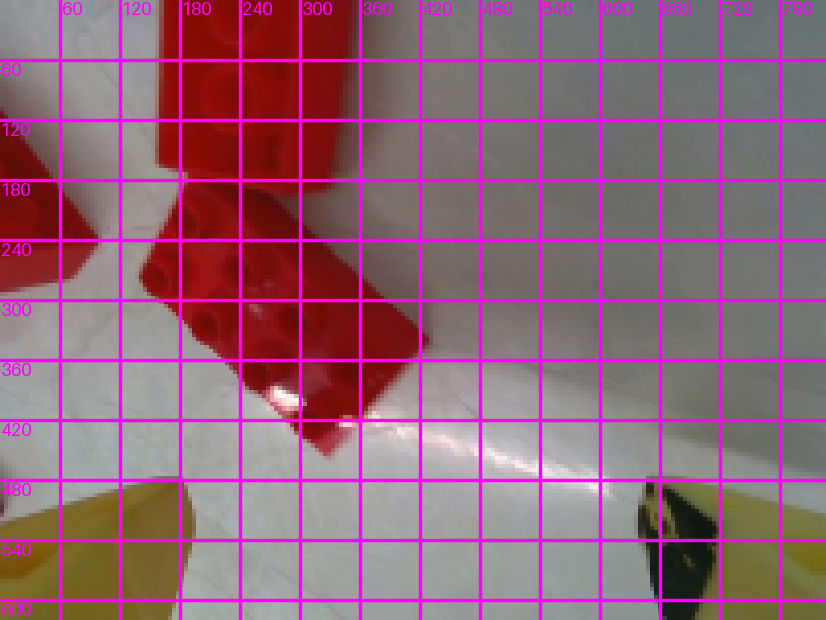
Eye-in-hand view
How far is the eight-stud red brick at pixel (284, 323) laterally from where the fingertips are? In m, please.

0.028 left

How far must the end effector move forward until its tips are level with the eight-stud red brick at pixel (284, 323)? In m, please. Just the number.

0.029

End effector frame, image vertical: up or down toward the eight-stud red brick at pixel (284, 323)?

up

